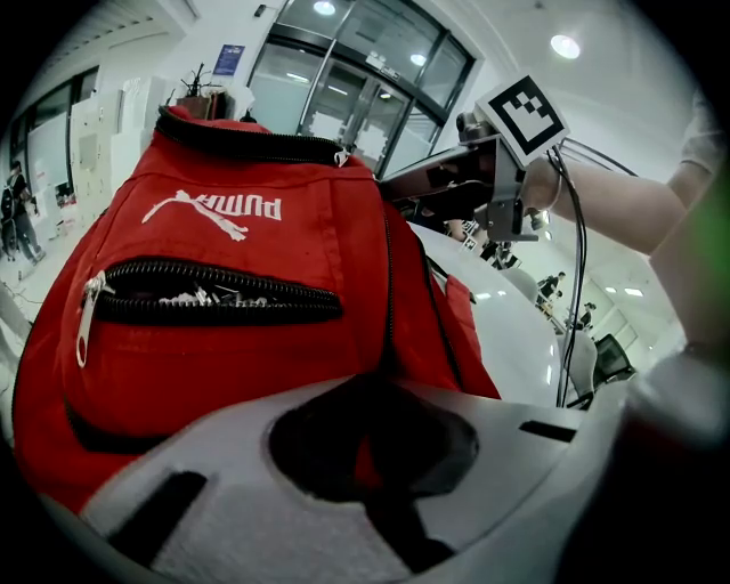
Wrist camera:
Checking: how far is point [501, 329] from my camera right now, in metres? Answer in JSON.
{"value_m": 0.271}
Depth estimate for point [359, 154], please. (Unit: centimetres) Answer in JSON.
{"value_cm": 255.6}
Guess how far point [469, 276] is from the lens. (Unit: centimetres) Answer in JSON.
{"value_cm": 41.7}
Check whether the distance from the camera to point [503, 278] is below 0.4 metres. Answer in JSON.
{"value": false}
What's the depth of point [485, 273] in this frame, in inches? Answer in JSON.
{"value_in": 21.5}
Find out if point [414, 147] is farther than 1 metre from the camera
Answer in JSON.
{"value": true}
